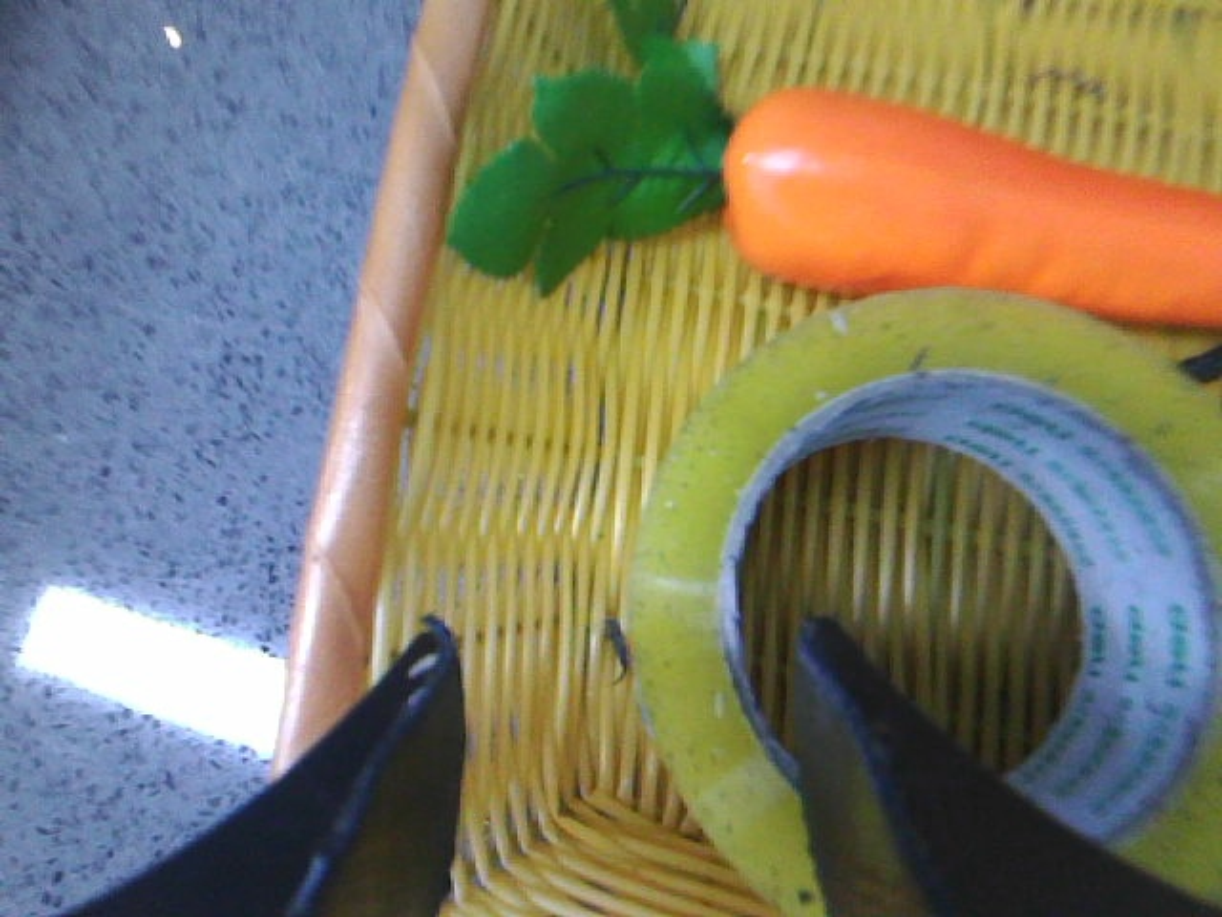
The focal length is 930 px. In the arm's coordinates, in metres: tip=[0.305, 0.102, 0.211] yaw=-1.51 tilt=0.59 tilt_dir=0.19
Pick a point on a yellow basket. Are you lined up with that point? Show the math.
Yellow basket: at (506, 419)
Going straight down, the gripper lands at: (644, 683)
Offset right in the image ~ -0.028 m
Offset up in the image ~ 0.053 m
Image right, in the arm's axes = (cos(yaw), sin(yaw)) = (cos(-1.51), sin(-1.51)) = (0.061, -0.998)
Image up, in the arm's axes = (-sin(yaw), cos(yaw)) = (0.998, 0.061)
Move = offset right * image right + offset up * image up = -0.028 * (0.061, -0.998) + 0.053 * (0.998, 0.061) = (0.051, 0.031) m
Goal = tip + move = (0.305, 0.102) + (0.051, 0.031) = (0.356, 0.133) m
Length of the move = sqrt(0.051**2 + 0.031**2) = 0.060 m
Lined up (within 0.02 m)? 0.060 >= 0.02, so no
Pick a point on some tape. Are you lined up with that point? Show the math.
Tape: at (1016, 383)
Going straight down, the gripper lands at: (644, 683)
Offset right in the image ~ 0.066 m
Offset up in the image ~ 0.048 m
Image right, in the arm's axes = (cos(yaw), sin(yaw)) = (cos(-1.51), sin(-1.51)) = (0.061, -0.998)
Image up, in the arm's axes = (-sin(yaw), cos(yaw)) = (0.998, 0.061)
Move = offset right * image right + offset up * image up = 0.066 * (0.061, -0.998) + 0.048 * (0.998, 0.061) = (0.052, -0.063) m
Goal = tip + move = (0.305, 0.102) + (0.052, -0.063) = (0.357, 0.039) m
Length of the move = sqrt(0.052**2 + (-0.063)**2) = 0.082 m
Lined up (within 0.02 m)? 0.082 >= 0.02, so no
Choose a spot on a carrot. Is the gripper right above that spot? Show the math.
Carrot: at (854, 195)
Going straight down, the gripper lands at: (644, 683)
Offset right in the image ~ 0.044 m
Offset up in the image ~ 0.092 m
Image right, in the arm's axes = (cos(yaw), sin(yaw)) = (cos(-1.51), sin(-1.51)) = (0.061, -0.998)
Image up, in the arm's axes = (-sin(yaw), cos(yaw)) = (0.998, 0.061)
Move = offset right * image right + offset up * image up = 0.044 * (0.061, -0.998) + 0.092 * (0.998, 0.061) = (0.095, -0.038) m
Goal = tip + move = (0.305, 0.102) + (0.095, -0.038) = (0.400, 0.064) m
Length of the move = sqrt(0.095**2 + (-0.038)**2) = 0.102 m
Lined up (within 0.02 m)? 0.102 >= 0.02, so no
